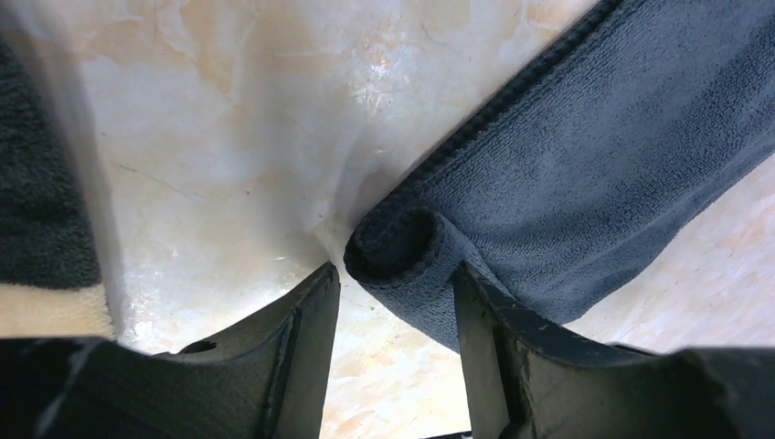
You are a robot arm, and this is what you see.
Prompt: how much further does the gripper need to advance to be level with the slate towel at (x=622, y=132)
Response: 0.043m

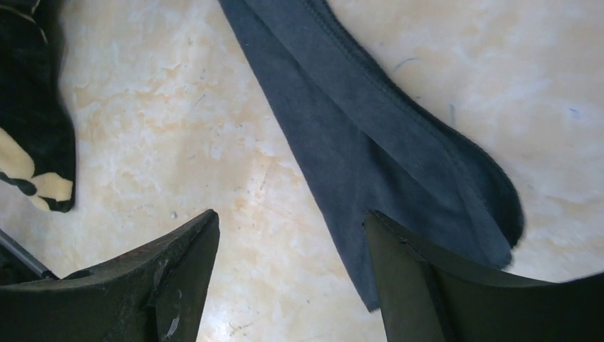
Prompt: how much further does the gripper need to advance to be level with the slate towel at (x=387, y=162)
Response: 0.075m

